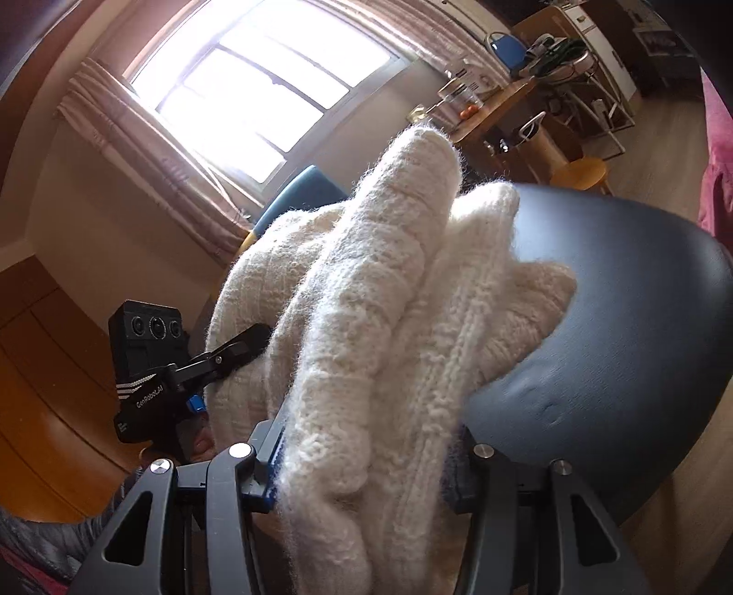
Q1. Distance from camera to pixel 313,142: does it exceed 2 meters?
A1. No.

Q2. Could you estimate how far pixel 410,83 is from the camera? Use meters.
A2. Approx. 1.041 meters.

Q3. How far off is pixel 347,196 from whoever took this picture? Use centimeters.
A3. Approx. 102.9 centimeters.

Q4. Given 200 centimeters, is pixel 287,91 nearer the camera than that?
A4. Yes.

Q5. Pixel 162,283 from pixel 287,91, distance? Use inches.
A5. Approx. 49.3 inches.

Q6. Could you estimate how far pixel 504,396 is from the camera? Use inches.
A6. Approx. 8.8 inches.

